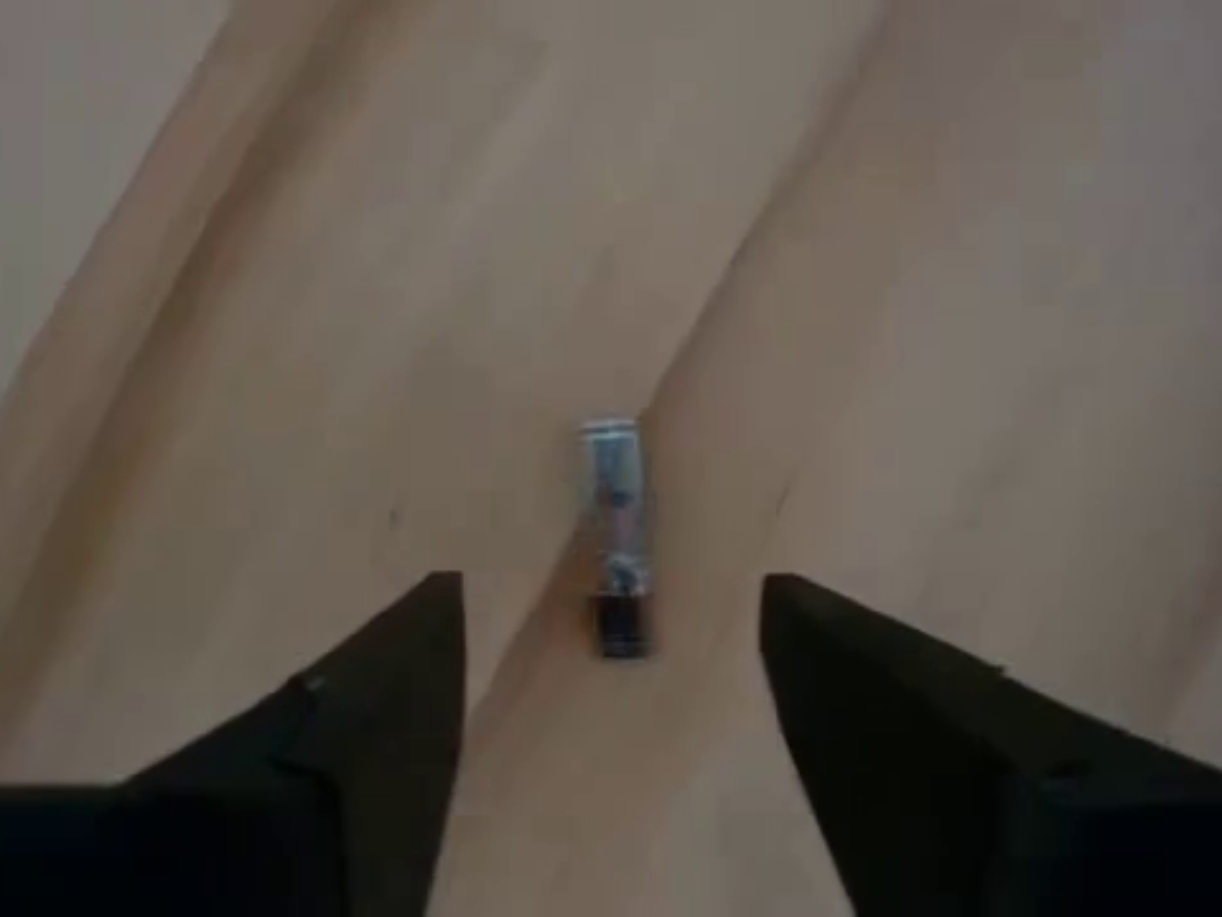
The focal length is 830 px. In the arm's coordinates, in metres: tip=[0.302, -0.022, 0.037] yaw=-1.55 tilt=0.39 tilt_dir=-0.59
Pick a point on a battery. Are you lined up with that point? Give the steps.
Battery: at (614, 541)
Going straight down, the gripper lands at: (542, 564)
Error right in the picture ≈ 0.013 m
Error up in the picture ≈ 0.004 m
Picture right, in the arm's axes = (cos(yaw), sin(yaw)) = (cos(-1.55), sin(-1.55)) = (0.021, -1.000)
Picture up, in the arm's axes = (-sin(yaw), cos(yaw)) = (1.000, 0.021)
Move = error right · picture right + error up · picture up = 0.013 · (0.021, -1.000) + 0.004 · (1.000, 0.021) = (0.004, -0.013) m
New position = tip + move = (0.302, -0.022) + (0.004, -0.013) = (0.306, -0.035) m
Length of the move = √(0.004² + (-0.013)²) = 0.014 m
Lined up (within 0.02 m)? 0.014 < 0.02, so yes
